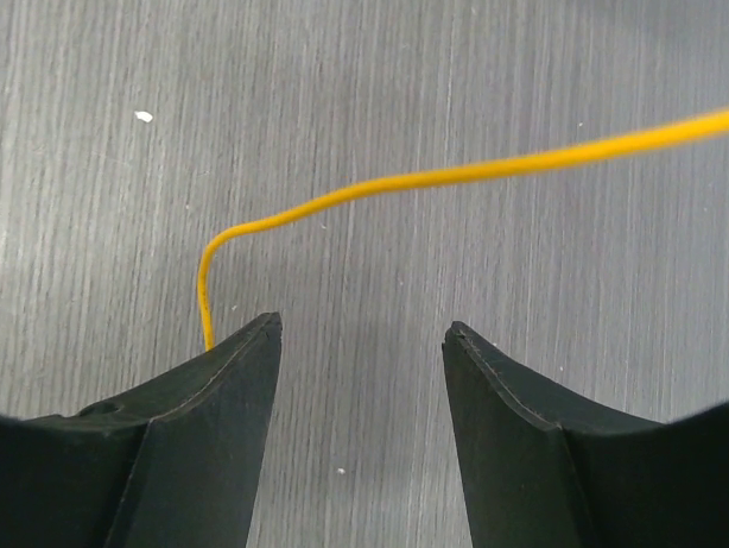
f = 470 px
**Question:** Distance of the spot at pixel (609, 301) from the lens?
**Answer:** 30.7 centimetres.

**Question:** How far would I have to move to get from the spot at pixel (524, 133) to the spot at pixel (609, 301) in a straight line?
**Answer:** 12.8 centimetres.

**Question:** Please tell me the depth of the spot at pixel (266, 403) as seen from the camera.
**Answer:** 13.2 centimetres.

**Question:** Which one is more distant from the lens: the spot at pixel (149, 266) or the spot at pixel (246, 350)?
**Answer:** The spot at pixel (149, 266).

**Question:** Report the depth value at the spot at pixel (315, 521).
**Answer:** 21.0 centimetres.

